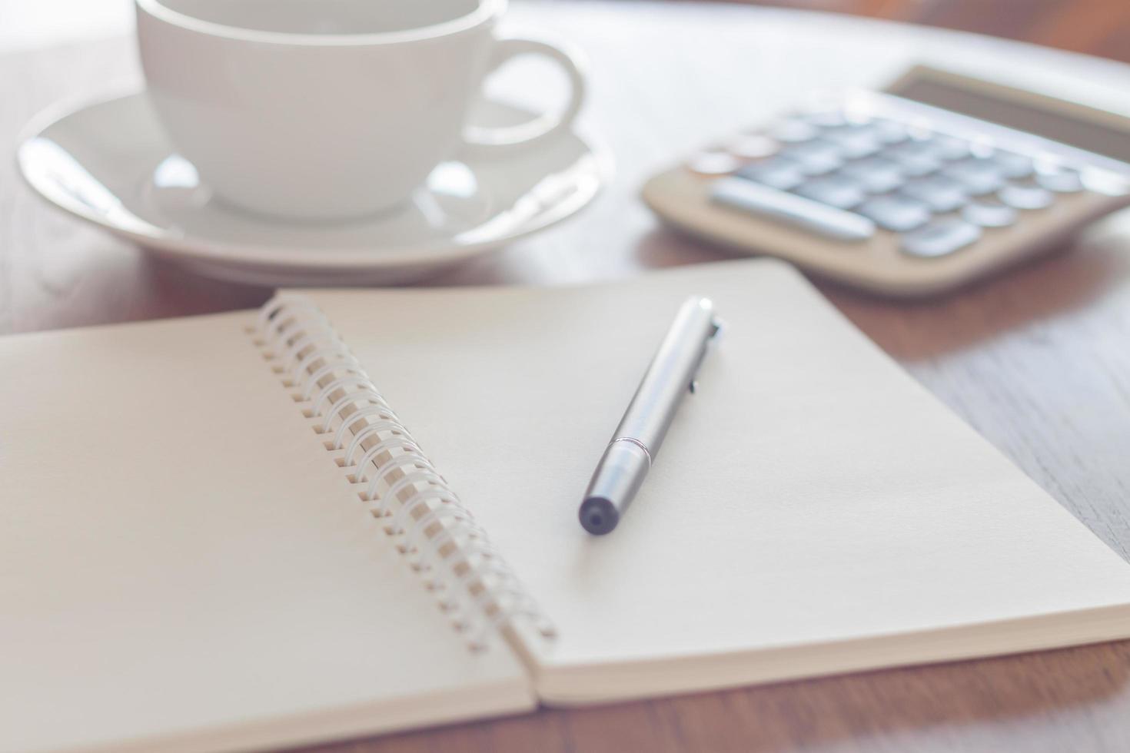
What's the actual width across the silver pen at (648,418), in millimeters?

10 millimeters

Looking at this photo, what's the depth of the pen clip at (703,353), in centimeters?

43 centimeters

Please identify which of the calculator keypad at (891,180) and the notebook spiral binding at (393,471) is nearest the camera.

the notebook spiral binding

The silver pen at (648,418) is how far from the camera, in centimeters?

39 centimeters

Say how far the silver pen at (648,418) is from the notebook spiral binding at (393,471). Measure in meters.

0.06 meters

